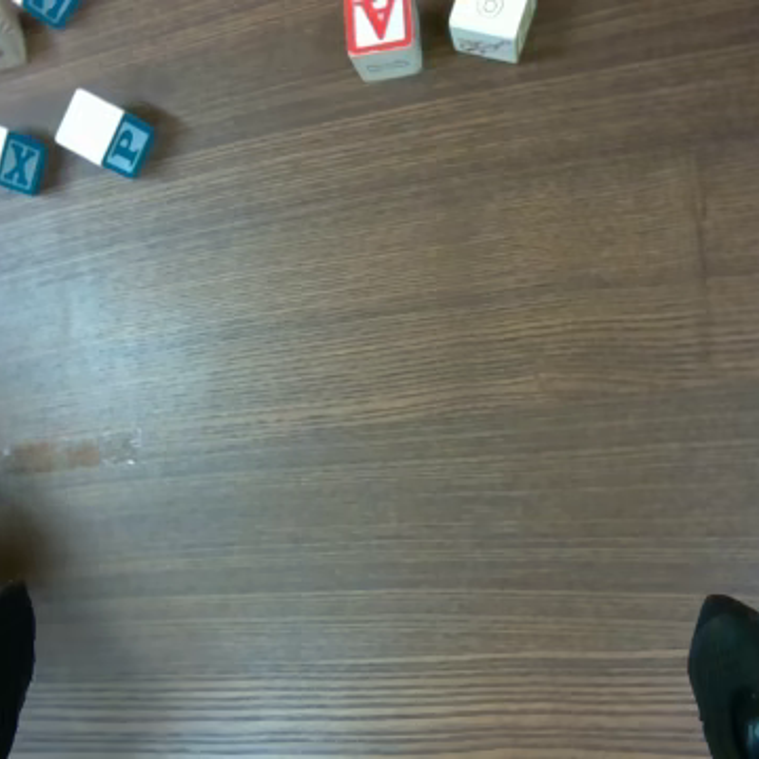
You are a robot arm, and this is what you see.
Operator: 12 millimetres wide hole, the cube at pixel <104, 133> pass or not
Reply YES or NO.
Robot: NO
